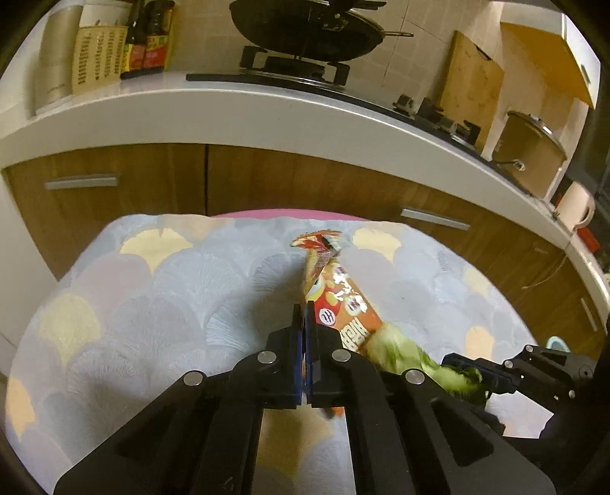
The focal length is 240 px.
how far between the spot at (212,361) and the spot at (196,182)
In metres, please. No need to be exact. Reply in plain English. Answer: About 0.18 meters.
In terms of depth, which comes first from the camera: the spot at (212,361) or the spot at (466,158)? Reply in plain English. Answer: the spot at (212,361)
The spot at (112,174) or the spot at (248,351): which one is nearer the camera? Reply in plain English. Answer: The spot at (248,351), by the look of it.
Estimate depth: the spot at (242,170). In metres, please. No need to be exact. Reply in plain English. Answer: Roughly 0.22 meters from the viewpoint.
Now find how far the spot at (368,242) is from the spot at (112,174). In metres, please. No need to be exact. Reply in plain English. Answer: My estimate is 0.28 meters.
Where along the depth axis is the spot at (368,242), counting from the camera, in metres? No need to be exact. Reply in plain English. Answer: Somewhere near 0.21 meters.
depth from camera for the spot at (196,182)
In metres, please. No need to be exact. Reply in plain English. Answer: That's 0.22 meters.
